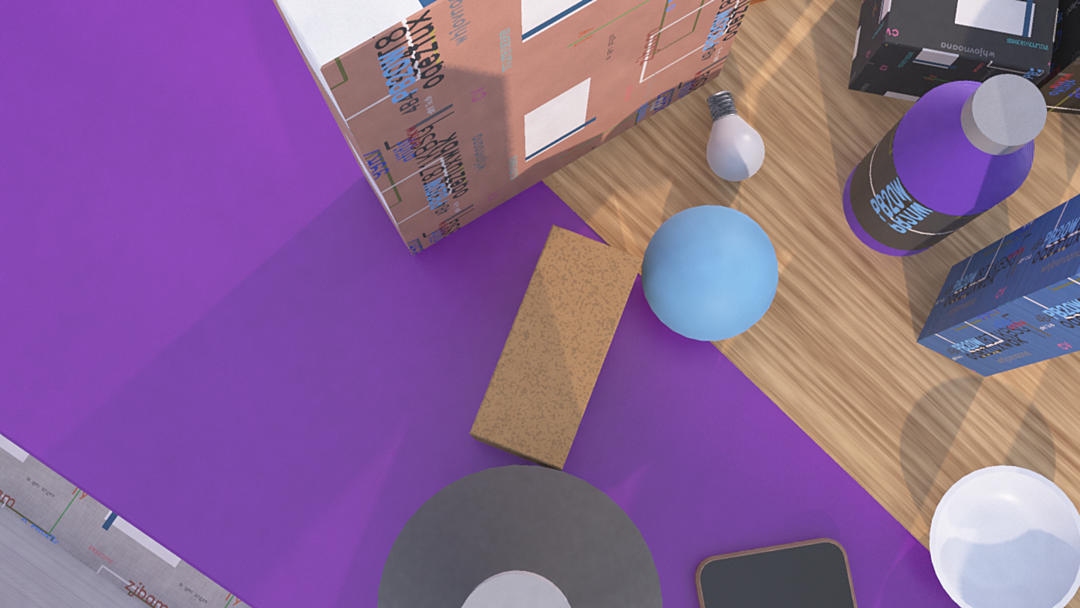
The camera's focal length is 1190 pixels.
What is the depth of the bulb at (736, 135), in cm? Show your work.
Real span ≈ 2.5 cm
Opposite edges: (710, 135), (760, 135)
Span in the image = 760 - 710 = 50 px
Distance = focal length × real span / span in the image = 1190 × 2.5 / 50 = 59.5 cm
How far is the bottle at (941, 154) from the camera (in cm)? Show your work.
Real span ≈ 5.6 cm
Opposite edges: (911, 108), (981, 214)
Span in the image = √((981 - 911)² + (214 - 108)²) = 127 px
Distance = focal length × real span / span in the image = 1190 × 5.6 / 127 = 52.5 cm
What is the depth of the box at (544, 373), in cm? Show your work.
Real span ≈ 10.8 cm
Opposite edges: (514, 454), (596, 240)
Span in the image = √((596 - 514)² + (454 - 240)²) = 229 px
Distance = focal length × real span / span in the image = 1190 × 10.8 / 229 = 56.1 cm
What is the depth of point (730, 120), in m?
0.609
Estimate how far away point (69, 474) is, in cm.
60.3
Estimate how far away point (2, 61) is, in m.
0.638
